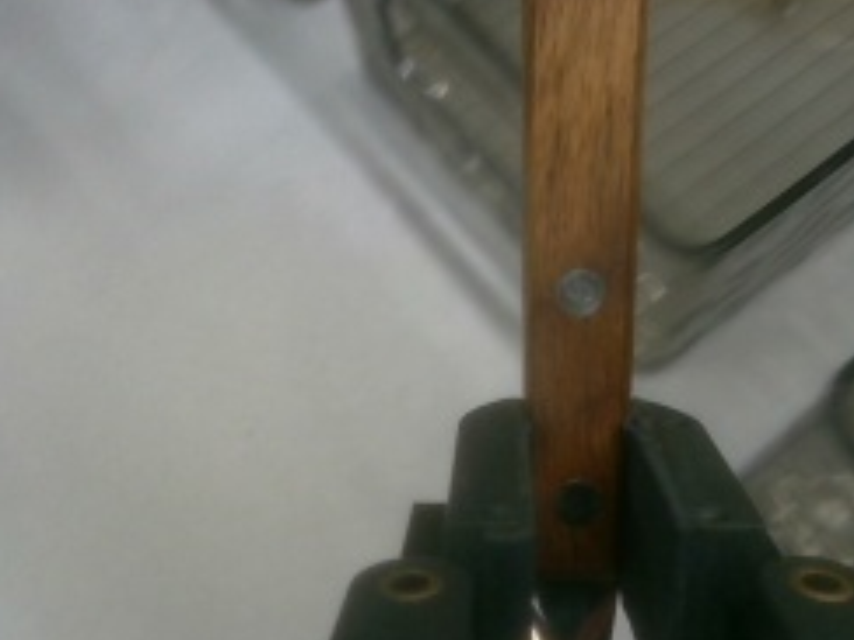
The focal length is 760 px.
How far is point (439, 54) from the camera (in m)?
0.261
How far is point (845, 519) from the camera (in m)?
0.211
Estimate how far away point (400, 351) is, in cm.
23.2
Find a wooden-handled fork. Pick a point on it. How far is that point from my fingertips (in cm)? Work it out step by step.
Where the fingertips would meet: pixel (566, 453), depth ≈ 11.2 cm
Wooden-handled fork: pixel (579, 253), depth ≈ 8.0 cm
Forward = object depth - fingertip depth = 8.0 - 11.2 = -3.2 cm
Right of the fingertips ≈ -0.1 cm
Down from the fingertips ≈ -2.3 cm
Straight-line distance = sqrt(forward^2 + right^2 + down^2) = sqrt((-3.2)^2 + (-0.1)^2 + (-2.3)^2) = 3.9 cm
